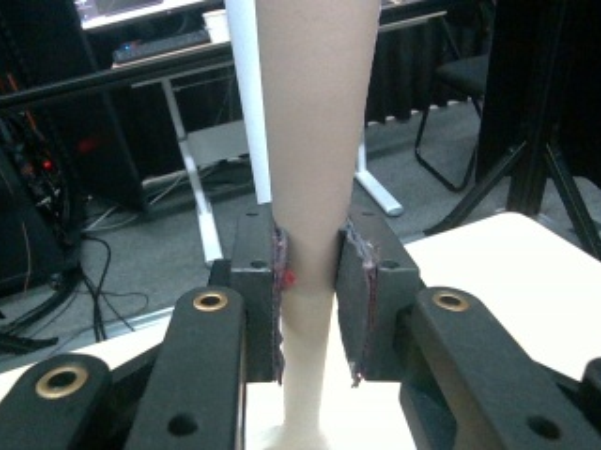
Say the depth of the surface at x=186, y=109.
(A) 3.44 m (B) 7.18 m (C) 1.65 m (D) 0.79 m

(C)

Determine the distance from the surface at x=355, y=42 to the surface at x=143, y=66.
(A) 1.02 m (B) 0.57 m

(A)

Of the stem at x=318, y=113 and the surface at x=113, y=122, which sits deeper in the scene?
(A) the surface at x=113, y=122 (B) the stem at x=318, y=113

(A)

